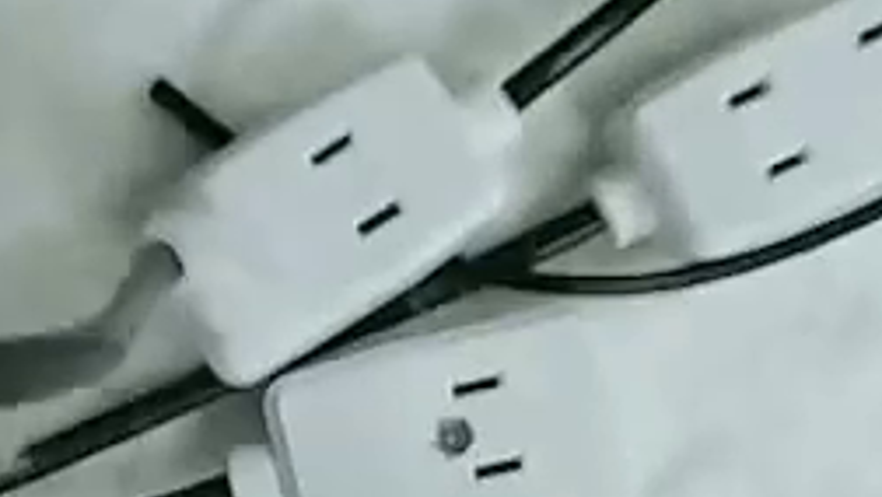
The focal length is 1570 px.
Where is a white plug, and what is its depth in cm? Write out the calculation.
Position in the image: (334, 208)
Edges: (187, 301), (500, 102)
Span in pixels = sqrt((500 - 187)^2 + (301 - 102)^2) = 371 px
Actual span ≈ 5.9 cm
Distance = focal length * actual span / span in pixels = 1570 * 5.9 / 371 = 25.0 cm
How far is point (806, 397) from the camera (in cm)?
25.5
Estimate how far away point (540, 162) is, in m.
0.257
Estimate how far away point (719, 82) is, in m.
0.243
